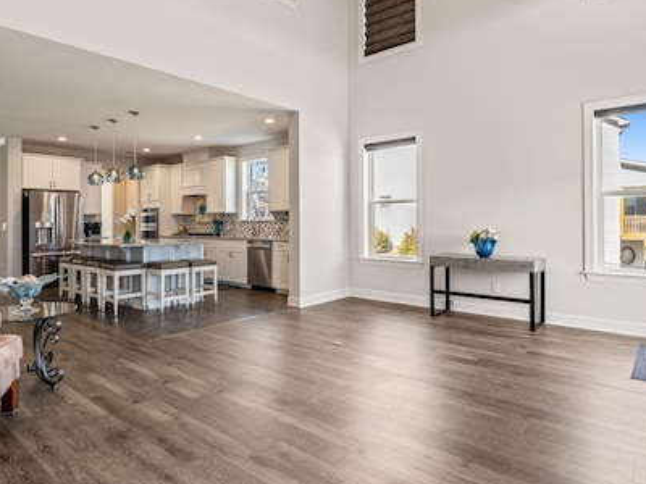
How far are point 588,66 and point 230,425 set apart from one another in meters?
4.85

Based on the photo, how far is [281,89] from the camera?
551cm

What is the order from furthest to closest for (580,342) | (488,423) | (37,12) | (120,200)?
(120,200) > (580,342) > (37,12) > (488,423)

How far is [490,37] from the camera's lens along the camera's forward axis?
17.2 ft

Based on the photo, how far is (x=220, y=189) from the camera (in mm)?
8557

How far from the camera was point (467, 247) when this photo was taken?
18.2 feet

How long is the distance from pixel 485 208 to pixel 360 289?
7.14 ft

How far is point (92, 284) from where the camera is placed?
6734 mm

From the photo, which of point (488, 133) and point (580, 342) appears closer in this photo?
point (580, 342)

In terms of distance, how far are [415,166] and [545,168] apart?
63.7 inches

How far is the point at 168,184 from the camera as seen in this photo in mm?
9617

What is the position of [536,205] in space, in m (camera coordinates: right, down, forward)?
(2.37, -0.42, 5.00)

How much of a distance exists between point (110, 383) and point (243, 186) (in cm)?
591

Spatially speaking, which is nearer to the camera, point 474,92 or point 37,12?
point 37,12

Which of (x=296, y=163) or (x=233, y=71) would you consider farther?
(x=296, y=163)

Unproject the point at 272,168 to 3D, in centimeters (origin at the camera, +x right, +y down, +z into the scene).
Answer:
(-92, -132, 775)

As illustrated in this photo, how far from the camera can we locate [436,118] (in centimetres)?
572

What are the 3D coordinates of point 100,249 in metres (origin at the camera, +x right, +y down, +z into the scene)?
(-3.36, 0.09, 6.55)

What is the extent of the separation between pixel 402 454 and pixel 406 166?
4.48m

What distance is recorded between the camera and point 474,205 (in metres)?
5.46

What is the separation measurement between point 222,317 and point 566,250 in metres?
3.95

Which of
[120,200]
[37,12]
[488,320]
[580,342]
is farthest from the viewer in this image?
[120,200]

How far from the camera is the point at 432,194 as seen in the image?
19.1 ft
